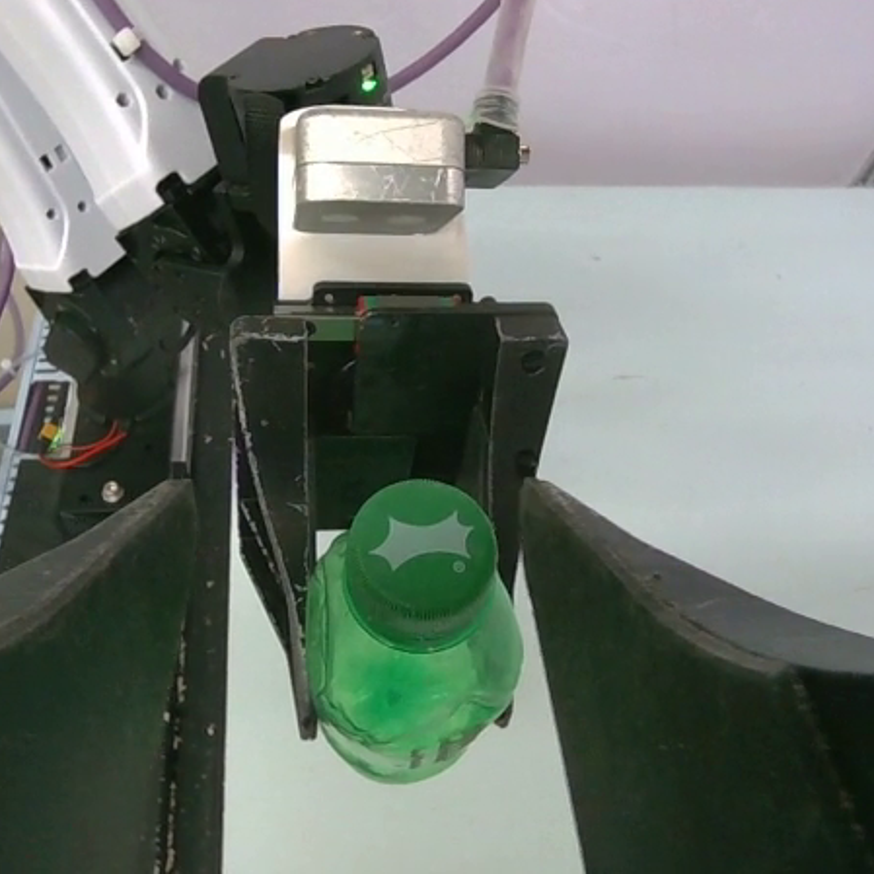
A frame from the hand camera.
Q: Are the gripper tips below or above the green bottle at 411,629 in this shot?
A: above
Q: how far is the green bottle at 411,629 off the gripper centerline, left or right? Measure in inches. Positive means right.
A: 0.4
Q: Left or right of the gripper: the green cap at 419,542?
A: right
